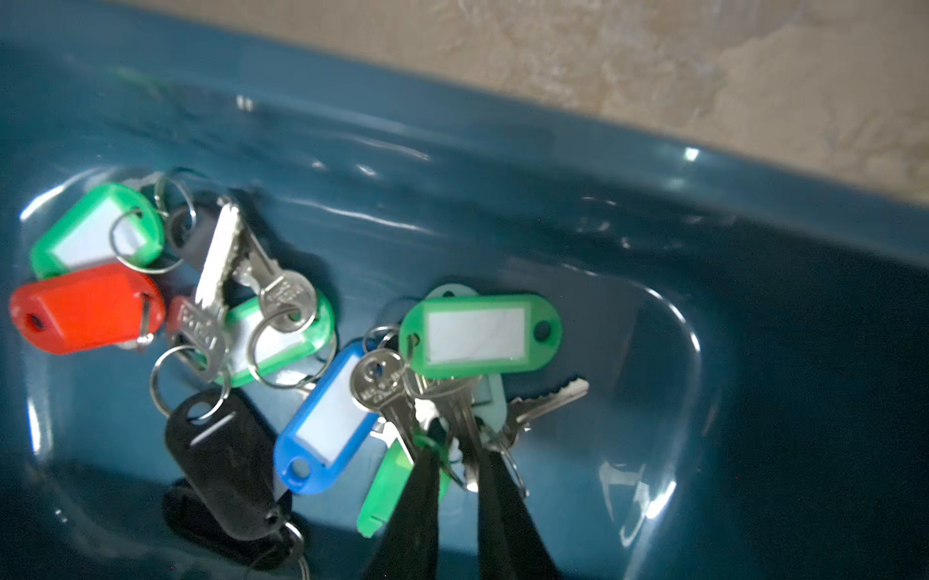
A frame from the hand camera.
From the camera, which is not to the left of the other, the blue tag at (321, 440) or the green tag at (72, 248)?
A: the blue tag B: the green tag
A: the blue tag
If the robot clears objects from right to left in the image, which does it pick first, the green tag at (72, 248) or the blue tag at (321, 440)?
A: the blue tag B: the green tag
A: the blue tag
